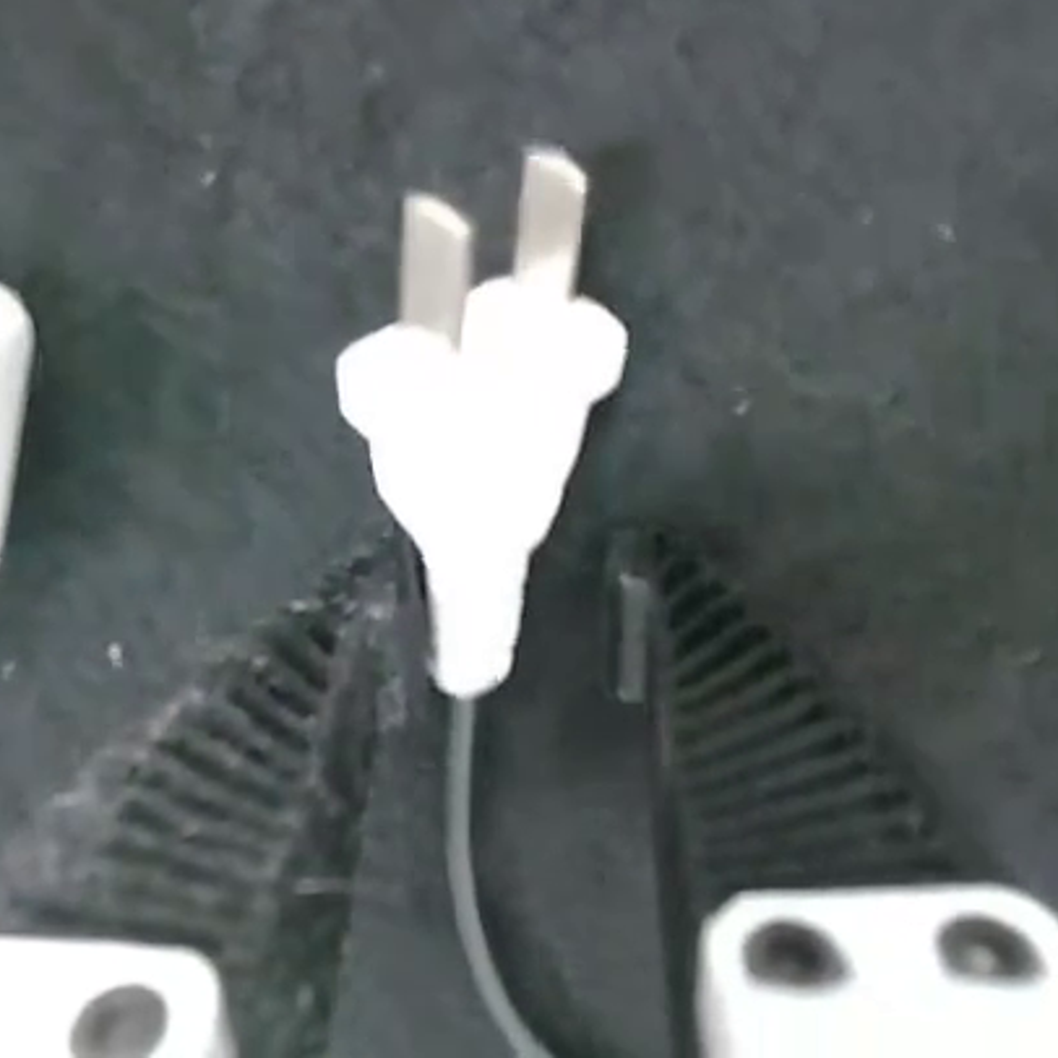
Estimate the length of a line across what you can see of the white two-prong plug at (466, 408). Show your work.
Real span ≈ 2.4 cm
Edge pixels: (336, 359), (578, 451)
Apparent span = √((578 − 336)² + (451 − 359)²) = 259 px
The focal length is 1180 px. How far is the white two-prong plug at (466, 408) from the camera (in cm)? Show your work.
Depth = focal length × real span / apparent span = 1180 × 2.4 / 259 = 10.9 cm
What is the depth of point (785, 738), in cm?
9.6
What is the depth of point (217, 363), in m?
0.112
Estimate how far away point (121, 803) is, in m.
0.090
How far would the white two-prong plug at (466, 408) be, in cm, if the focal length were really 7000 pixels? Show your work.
Depth = focal length × real span / apparent span = 7000 × 2.4 / 259 = 64.9 cm
